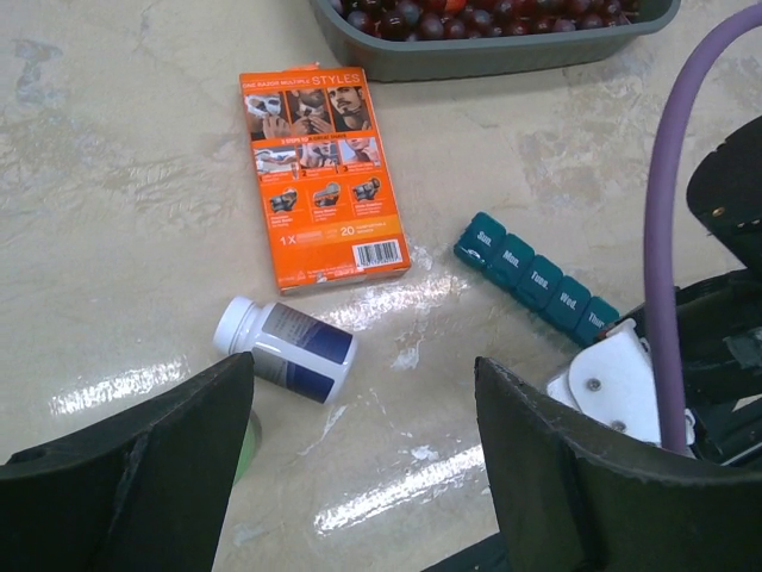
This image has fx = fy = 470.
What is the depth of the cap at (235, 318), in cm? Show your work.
Actual span ≈ 3.7 cm
Endpoints: (221, 350), (246, 298)
Span in pixels = √((246 - 221)² + (350 - 298)²) = 58 px
Depth = focal length × actual span / span in pixels = 470 × 3.7 / 58 = 30.0 cm
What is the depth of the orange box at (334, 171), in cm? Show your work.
Actual span ≈ 9.7 cm
Endpoints: (259, 186), (384, 162)
Span in pixels = √((384 - 259)² + (186 - 162)²) = 127 px
Depth = focal length × actual span / span in pixels = 470 × 9.7 / 127 = 35.9 cm
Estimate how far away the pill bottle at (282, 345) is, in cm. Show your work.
Actual span ≈ 8.6 cm
Endpoints: (222, 319), (347, 374)
Span in pixels = √((347 - 222)² + (374 - 319)²) = 137 px
Depth = focal length × actual span / span in pixels = 470 × 8.6 / 137 = 29.5 cm
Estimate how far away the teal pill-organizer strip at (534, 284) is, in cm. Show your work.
Actual span ≈ 4.2 cm
Endpoints: (522, 302), (551, 261)
Span in pixels = √((551 - 522)² + (302 - 261)²) = 50 px
Depth = focal length × actual span / span in pixels = 470 × 4.2 / 50 = 39.5 cm
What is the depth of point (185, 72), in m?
0.373
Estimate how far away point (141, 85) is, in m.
0.363
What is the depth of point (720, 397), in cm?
23.5
